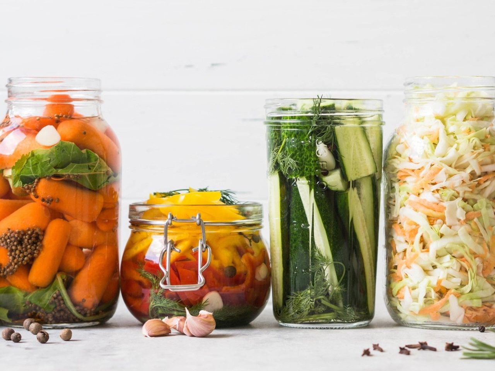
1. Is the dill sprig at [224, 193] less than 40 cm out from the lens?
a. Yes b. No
b
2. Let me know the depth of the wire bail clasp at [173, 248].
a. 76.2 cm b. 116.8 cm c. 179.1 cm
a
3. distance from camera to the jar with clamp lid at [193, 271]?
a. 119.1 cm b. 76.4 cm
b
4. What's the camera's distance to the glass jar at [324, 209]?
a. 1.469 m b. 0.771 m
b
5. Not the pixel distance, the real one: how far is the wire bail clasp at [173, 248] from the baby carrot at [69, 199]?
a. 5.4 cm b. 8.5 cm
b
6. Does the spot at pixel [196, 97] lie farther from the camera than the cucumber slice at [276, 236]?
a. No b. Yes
b
